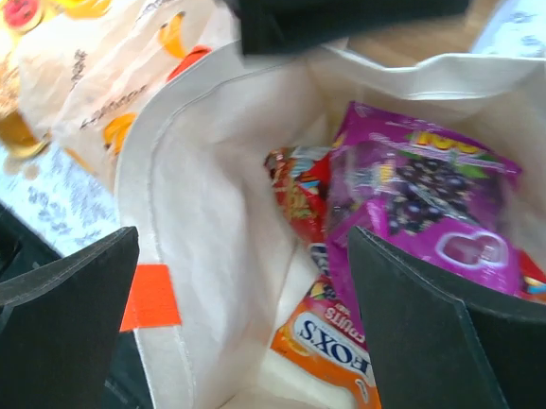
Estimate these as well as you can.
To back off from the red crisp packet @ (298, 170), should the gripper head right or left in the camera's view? left
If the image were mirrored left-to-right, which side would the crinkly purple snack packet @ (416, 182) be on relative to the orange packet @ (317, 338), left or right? left
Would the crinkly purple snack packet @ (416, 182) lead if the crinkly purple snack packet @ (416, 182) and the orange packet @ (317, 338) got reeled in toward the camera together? yes
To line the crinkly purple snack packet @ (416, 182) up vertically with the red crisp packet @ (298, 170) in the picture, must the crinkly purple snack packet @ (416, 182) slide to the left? yes
